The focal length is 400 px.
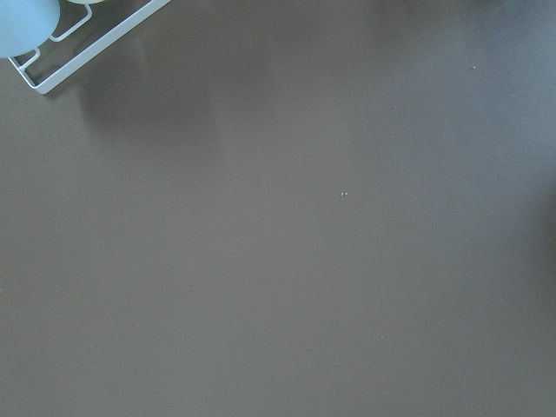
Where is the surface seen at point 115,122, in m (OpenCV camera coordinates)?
(-0.152, -0.083, 0.377)

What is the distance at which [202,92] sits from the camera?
0.380 meters

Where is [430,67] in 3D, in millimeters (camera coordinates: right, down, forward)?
(144, -137, 384)

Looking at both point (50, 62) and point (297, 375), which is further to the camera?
point (50, 62)

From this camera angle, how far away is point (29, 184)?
0.370m

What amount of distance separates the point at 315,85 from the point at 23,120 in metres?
0.276

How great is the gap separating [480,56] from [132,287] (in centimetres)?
39.0

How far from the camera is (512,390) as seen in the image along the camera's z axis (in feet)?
1.157

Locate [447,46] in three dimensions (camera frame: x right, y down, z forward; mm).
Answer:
(162, -157, 386)

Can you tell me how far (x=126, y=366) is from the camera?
0.354 m

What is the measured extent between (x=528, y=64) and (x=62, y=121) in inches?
17.48

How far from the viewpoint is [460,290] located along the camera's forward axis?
362 millimetres

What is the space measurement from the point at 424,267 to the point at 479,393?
11.9 centimetres

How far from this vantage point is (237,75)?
0.382 meters

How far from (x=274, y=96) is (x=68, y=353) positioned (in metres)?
0.296

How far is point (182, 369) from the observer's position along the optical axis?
1.160ft

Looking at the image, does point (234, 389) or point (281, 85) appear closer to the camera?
point (234, 389)

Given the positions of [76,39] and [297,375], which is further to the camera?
[76,39]

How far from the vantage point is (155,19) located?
15.28 inches

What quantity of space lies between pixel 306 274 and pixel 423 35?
0.255 m

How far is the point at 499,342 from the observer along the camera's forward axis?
0.357m
